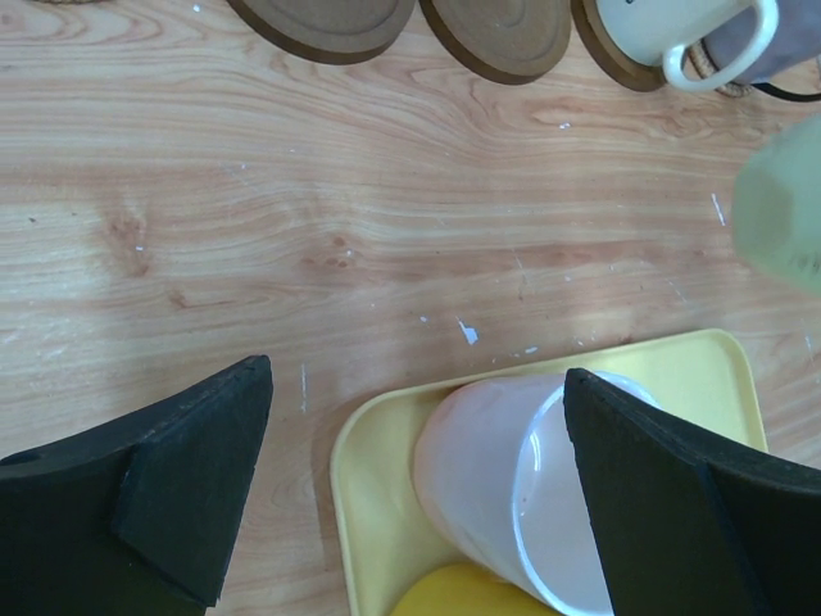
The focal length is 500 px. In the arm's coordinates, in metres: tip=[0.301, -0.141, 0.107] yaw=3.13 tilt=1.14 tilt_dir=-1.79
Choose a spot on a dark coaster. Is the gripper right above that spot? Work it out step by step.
Dark coaster: at (634, 76)
Where the gripper would land: (330, 391)
Offset right in the picture ≈ 0.199 m
Offset up in the picture ≈ 0.230 m
Picture right, in the arm's axes = (cos(yaw), sin(yaw)) = (cos(3.13), sin(3.13)) = (-1.000, 0.012)
Picture up, in the arm's axes = (-sin(yaw), cos(yaw)) = (-0.012, -1.000)
Move = offset right × picture right + offset up × picture up = 0.199 × (-1.000, 0.012) + 0.230 × (-0.012, -1.000) = (-0.202, -0.228) m
Target = tip + move = (0.301, -0.141) + (-0.202, -0.228) = (0.099, -0.369) m
Distance to move = √((-0.202)² + (-0.228)²) = 0.305 m
Lined up (within 0.02 m)? 0.305 ≥ 0.02, so no
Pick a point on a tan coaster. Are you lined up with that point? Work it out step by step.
Tan coaster: at (508, 41)
Where the gripper would land: (330, 391)
Offset right in the picture ≈ 0.092 m
Offset up in the picture ≈ 0.216 m
Picture right, in the arm's axes = (cos(yaw), sin(yaw)) = (cos(3.13), sin(3.13)) = (-1.000, 0.012)
Picture up, in the arm's axes = (-sin(yaw), cos(yaw)) = (-0.012, -1.000)
Move = offset right × picture right + offset up × picture up = 0.092 × (-1.000, 0.012) + 0.216 × (-0.012, -1.000) = (-0.095, -0.215) m
Target = tip + move = (0.301, -0.141) + (-0.095, -0.215) = (0.206, -0.356) m
Distance to move = √((-0.095)² + (-0.215)²) = 0.235 m
Lined up (within 0.02 m)? 0.235 ≥ 0.02, so no
